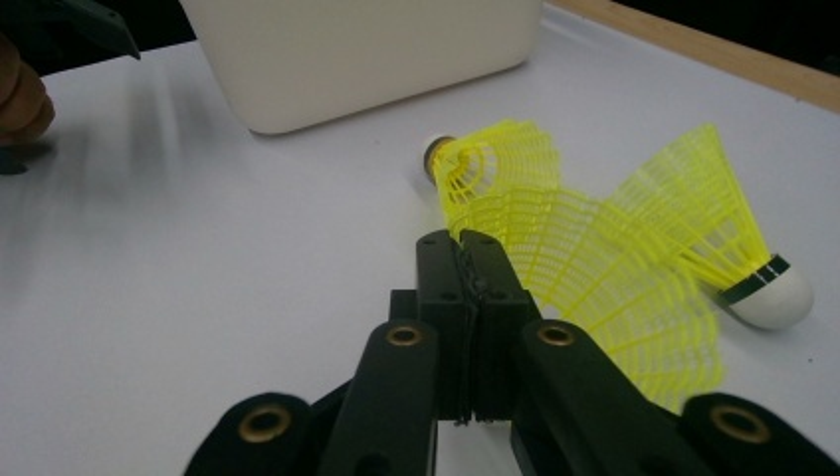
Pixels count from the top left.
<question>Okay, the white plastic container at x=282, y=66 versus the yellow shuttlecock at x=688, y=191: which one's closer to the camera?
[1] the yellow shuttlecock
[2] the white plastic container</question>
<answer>1</answer>
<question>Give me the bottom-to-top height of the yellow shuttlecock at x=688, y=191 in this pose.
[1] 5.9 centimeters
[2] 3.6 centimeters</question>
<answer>1</answer>
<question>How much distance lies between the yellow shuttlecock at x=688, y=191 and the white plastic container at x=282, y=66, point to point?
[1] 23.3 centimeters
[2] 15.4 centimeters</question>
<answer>1</answer>
